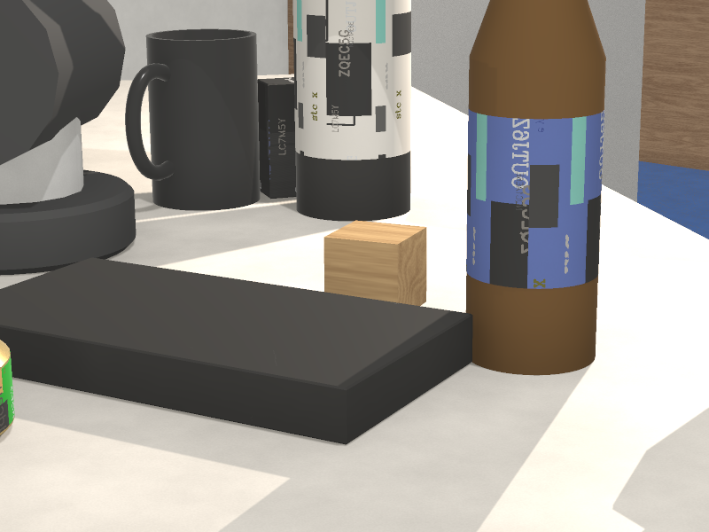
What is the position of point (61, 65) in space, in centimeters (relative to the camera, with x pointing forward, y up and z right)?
(82.0, 10.9, -16.0)

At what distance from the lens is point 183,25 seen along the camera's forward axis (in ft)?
17.655

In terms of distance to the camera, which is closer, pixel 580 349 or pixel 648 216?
pixel 580 349

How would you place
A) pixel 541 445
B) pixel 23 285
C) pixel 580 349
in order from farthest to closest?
pixel 23 285 > pixel 580 349 > pixel 541 445

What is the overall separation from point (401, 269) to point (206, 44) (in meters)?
0.292

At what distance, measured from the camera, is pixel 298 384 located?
59.5 cm

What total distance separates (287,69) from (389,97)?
4900mm

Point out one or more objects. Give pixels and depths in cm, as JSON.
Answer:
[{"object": "box", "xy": [229, 346], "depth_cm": 63.6}, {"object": "cube", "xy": [377, 262], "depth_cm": 74.7}]

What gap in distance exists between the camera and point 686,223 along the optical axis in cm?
395.8

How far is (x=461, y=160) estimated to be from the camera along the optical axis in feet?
3.817

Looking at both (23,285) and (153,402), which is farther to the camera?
(23,285)

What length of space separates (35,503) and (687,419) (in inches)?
10.35

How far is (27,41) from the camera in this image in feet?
2.666

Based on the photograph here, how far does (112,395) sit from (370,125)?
35.8cm

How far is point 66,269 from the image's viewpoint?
762mm

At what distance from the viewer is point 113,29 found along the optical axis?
912 mm

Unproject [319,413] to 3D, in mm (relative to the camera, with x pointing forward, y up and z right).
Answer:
(593, -58, -14)

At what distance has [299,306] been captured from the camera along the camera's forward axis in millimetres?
694
